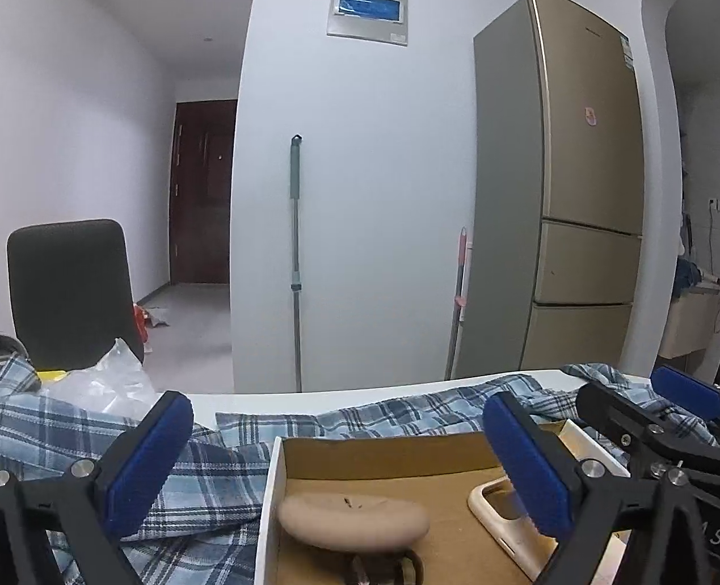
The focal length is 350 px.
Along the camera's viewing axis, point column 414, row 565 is 14 centimetres out.
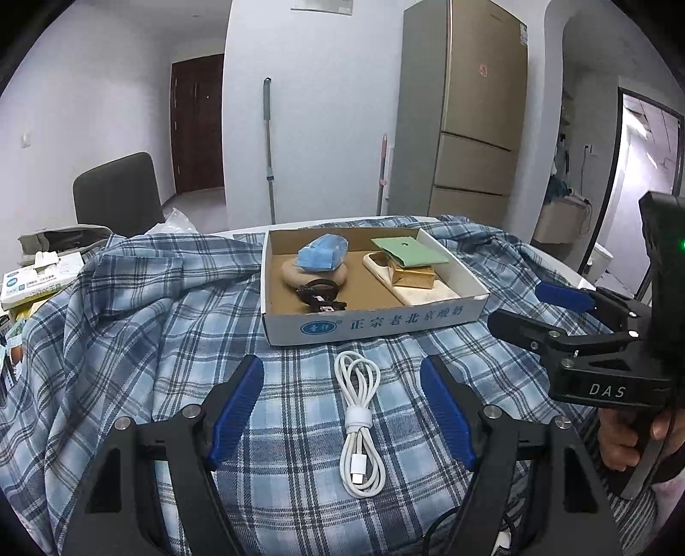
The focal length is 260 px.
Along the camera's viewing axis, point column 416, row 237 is 41 centimetres out.
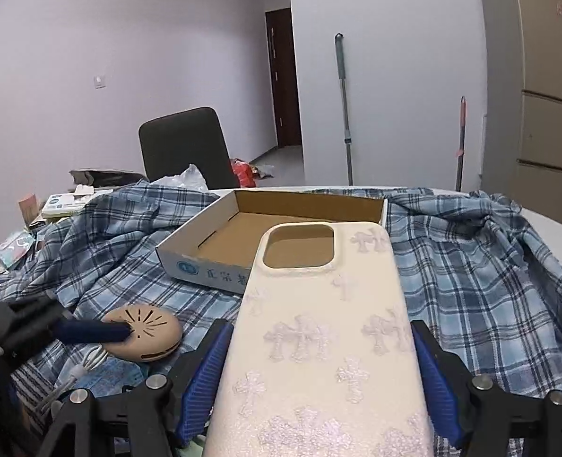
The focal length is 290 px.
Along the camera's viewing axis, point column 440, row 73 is 107 centimetres out.
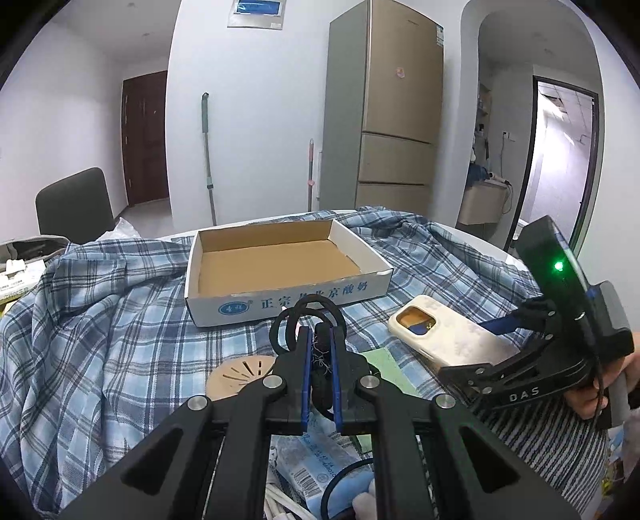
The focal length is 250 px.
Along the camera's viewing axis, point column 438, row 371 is 19 centimetres out.
